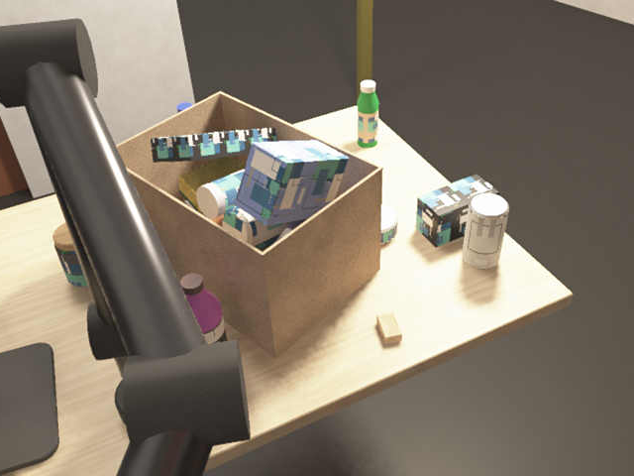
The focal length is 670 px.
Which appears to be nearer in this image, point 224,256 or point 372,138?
point 224,256

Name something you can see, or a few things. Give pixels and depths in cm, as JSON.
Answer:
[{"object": "can", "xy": [484, 230], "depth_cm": 110.5}, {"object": "block", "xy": [389, 328], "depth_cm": 105.4}, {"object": "bottle", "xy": [368, 116], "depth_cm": 141.1}, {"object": "box", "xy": [448, 209], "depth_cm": 117.5}]

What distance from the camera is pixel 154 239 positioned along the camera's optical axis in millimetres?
556

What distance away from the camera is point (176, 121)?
1.180 m

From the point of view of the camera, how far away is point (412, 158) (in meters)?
1.430

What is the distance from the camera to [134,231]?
54.6 centimetres

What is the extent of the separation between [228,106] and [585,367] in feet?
4.410

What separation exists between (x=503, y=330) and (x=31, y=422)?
0.730m

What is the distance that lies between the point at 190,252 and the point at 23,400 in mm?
324

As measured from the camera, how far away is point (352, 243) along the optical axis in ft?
3.482

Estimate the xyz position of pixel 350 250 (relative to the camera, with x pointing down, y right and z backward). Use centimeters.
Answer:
(2.0, 5.3, -106.6)

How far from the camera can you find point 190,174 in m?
1.121

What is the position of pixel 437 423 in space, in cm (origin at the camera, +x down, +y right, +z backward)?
(51.0, 33.1, -183.0)

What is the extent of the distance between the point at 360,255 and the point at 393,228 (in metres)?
0.144

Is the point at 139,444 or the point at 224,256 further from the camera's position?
the point at 224,256

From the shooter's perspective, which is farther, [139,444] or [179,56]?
[179,56]

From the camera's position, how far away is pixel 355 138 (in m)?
1.497

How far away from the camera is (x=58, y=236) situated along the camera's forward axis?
1126 mm
